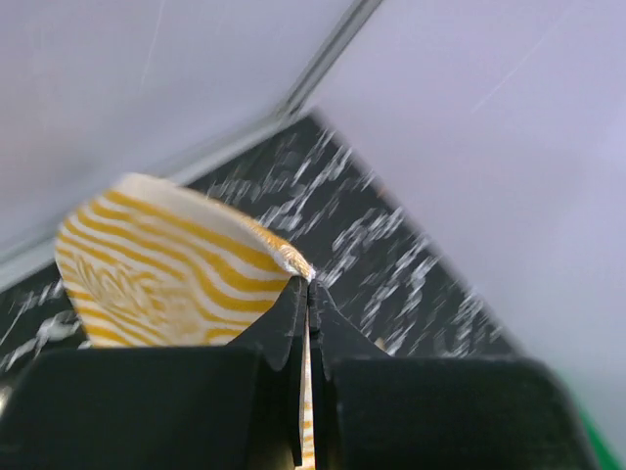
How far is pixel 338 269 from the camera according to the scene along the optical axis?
23.95 inches

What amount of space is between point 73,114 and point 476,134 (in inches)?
22.13

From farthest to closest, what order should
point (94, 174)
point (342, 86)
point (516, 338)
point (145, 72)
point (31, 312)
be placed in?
point (516, 338) → point (342, 86) → point (94, 174) → point (31, 312) → point (145, 72)

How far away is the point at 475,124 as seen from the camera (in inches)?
24.15

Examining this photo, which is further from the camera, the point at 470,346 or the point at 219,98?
the point at 470,346

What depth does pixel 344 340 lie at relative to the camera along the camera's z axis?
0.281 feet

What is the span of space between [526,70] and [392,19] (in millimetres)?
215

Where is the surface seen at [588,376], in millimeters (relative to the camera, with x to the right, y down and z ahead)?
(553, 278, 761)

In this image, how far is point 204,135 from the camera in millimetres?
566

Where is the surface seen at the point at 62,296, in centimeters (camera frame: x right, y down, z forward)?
(-25.9, 5.9, 38.8)

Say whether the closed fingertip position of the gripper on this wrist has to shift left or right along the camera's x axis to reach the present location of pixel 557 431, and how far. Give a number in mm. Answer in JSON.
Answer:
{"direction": "right", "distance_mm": 21}

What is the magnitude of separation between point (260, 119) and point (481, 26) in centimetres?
36.3

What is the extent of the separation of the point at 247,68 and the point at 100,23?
0.25 metres

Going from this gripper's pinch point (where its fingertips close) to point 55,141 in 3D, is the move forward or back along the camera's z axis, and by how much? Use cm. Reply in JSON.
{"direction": "forward", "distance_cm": 17.7}

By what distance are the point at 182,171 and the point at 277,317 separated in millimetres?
473

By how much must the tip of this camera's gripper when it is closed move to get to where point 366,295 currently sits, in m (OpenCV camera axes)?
(0.086, 0.072, 0.469)

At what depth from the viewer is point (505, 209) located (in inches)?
26.13

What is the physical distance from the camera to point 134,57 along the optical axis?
0.32 m

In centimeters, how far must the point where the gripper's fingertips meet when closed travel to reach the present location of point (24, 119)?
27.5

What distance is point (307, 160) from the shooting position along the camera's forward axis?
675 mm

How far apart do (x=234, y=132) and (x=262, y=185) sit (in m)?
0.10

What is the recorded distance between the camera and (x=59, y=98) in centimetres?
29.1

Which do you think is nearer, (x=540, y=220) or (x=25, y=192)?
(x=25, y=192)

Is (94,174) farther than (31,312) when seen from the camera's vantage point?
Yes

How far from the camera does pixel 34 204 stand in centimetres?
37.6

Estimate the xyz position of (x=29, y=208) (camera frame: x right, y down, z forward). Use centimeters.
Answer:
(-28.3, -3.0, 37.5)

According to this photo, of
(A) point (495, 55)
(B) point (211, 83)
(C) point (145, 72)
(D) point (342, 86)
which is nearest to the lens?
(C) point (145, 72)
